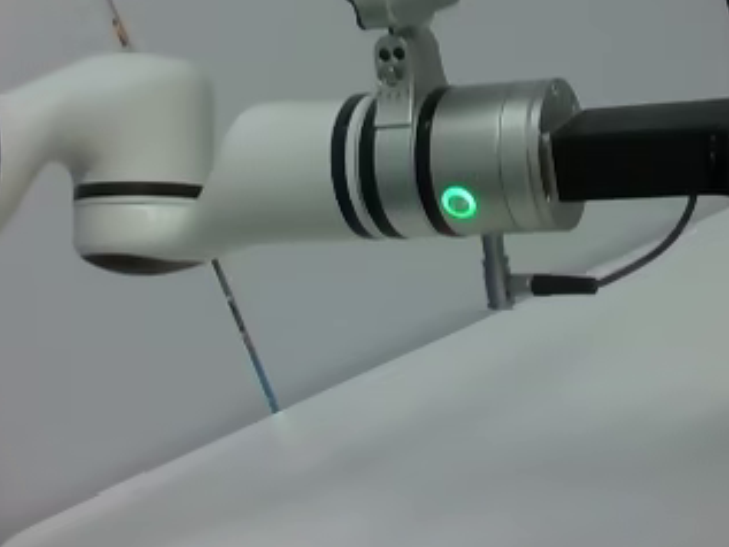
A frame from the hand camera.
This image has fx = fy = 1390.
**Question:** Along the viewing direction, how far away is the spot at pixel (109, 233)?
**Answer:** 0.584 meters

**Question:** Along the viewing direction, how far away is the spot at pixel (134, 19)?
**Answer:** 0.846 meters

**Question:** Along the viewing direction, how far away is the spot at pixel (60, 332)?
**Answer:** 0.876 meters

